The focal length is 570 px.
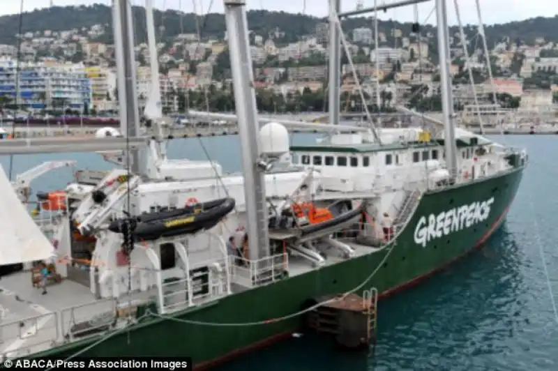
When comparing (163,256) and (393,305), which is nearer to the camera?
(163,256)

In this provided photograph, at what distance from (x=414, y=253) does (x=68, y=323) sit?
1117 centimetres

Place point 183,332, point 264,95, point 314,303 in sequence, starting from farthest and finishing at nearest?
point 264,95
point 314,303
point 183,332

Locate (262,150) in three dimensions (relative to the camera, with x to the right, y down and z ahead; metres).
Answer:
(-0.39, -0.83, 13.40)

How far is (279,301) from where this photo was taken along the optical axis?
13.9 meters

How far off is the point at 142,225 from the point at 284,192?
216 inches

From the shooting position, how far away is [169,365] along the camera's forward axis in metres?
11.5

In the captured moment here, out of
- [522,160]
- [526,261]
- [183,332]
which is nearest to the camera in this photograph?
[183,332]

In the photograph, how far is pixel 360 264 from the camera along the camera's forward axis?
16016mm

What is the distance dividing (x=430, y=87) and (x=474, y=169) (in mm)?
24940

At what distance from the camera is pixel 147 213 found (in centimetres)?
1231

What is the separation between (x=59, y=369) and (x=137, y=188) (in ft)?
13.8

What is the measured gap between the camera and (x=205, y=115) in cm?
1527

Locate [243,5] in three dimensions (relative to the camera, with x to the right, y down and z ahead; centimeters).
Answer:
(-79, -403, 1273)

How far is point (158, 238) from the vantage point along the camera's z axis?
1204cm

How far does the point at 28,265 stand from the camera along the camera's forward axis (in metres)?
14.9

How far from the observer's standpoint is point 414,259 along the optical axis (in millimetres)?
18469

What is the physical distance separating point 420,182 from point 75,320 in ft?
42.3

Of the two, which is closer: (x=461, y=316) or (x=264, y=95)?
(x=461, y=316)

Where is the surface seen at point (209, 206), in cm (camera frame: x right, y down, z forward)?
(-154, 46, 1266)

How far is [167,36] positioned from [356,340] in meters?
57.9

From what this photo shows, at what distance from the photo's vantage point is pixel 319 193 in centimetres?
1767

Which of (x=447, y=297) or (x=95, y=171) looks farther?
(x=447, y=297)
